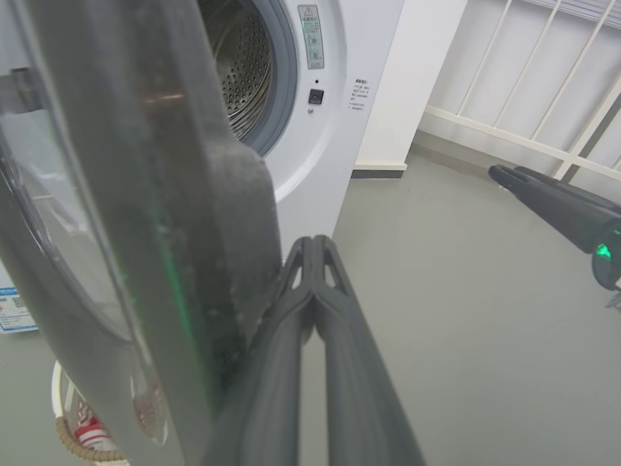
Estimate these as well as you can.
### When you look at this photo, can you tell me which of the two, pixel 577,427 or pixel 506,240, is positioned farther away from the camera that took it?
pixel 506,240

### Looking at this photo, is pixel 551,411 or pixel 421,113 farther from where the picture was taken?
pixel 421,113

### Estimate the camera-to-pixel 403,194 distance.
1.30 meters

